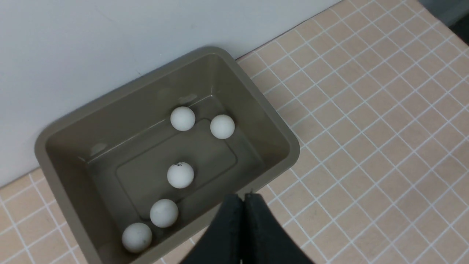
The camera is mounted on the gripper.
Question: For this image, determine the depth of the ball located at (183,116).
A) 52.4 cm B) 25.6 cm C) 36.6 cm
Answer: A

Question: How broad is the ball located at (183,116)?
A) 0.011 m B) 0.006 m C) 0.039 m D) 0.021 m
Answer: C

